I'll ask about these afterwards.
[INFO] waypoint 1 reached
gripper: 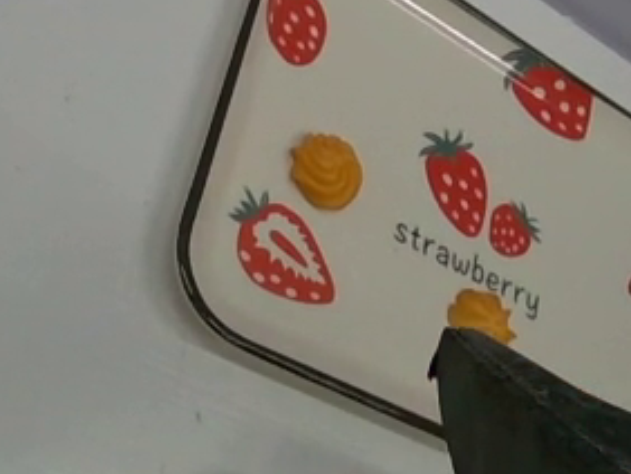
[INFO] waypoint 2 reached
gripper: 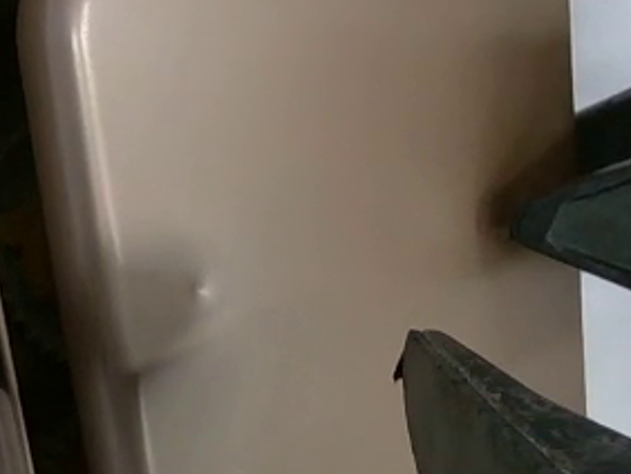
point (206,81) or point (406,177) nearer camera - point (206,81)
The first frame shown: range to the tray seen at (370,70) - 49.8 centimetres
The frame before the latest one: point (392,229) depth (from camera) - 47.4 centimetres
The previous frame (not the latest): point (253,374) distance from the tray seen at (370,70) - 19.2 centimetres
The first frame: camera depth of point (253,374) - 40.4 centimetres
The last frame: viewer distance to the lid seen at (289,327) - 17.4 centimetres
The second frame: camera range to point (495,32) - 22.9 centimetres
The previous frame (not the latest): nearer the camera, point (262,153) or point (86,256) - point (86,256)
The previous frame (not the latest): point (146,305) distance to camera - 38.3 centimetres
